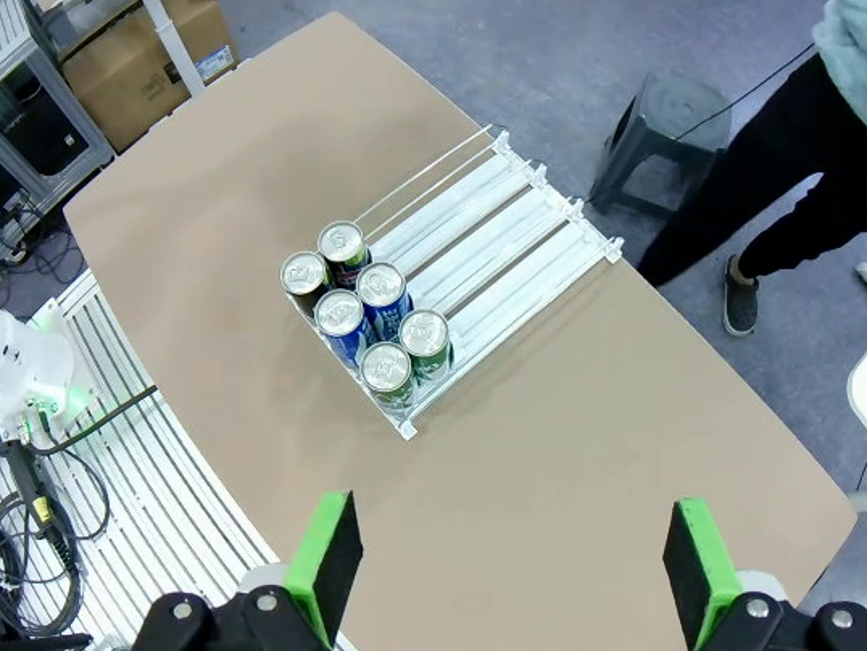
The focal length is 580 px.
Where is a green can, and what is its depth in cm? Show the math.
Location: (424, 334)
Endpoints: (407, 350), (451, 340)
Size in pixels = √((451 - 407)² + (350 - 340)²) = 45 px
Physical size ≈ 4.6 cm
Depth = focal length · physical size / size in pixels = 580 · 4.6 / 45 = 59.3 cm
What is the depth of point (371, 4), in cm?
196.9
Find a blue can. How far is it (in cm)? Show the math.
Location: (381, 284)
Endpoints: (366, 309), (407, 290)
Size in pixels = √((407 - 366)² + (309 - 290)²) = 45 px
Physical size ≈ 4.7 cm
Depth = focal length · physical size / size in pixels = 580 · 4.7 / 45 = 60.6 cm
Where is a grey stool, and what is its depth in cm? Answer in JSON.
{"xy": [671, 103], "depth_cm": 144.8}
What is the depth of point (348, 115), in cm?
82.4
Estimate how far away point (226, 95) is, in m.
0.83
